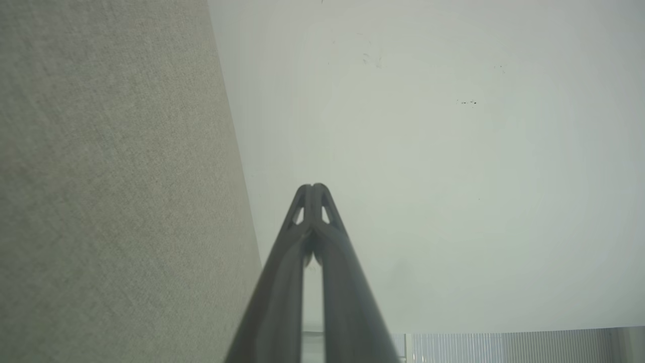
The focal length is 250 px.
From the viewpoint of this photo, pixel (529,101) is 22 inches away.
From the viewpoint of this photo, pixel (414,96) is 22 inches away.
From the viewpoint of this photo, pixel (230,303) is 14 inches away.
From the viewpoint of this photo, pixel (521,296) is 34 inches away.
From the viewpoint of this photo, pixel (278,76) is 21 inches away.
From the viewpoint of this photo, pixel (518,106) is 22 inches away.
